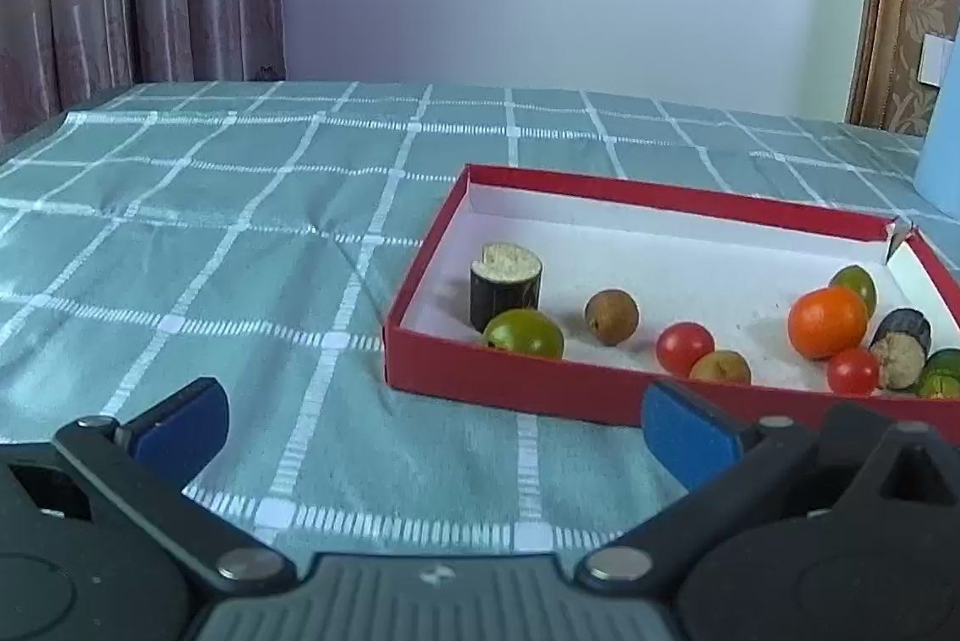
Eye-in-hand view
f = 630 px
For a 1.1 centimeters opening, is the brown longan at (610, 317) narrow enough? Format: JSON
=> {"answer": false}
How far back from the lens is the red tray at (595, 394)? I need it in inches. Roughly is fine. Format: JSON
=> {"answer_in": 9}
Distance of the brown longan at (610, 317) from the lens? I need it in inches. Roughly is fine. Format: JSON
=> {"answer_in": 11}
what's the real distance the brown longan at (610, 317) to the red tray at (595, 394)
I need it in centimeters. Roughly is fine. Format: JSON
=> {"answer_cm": 6}
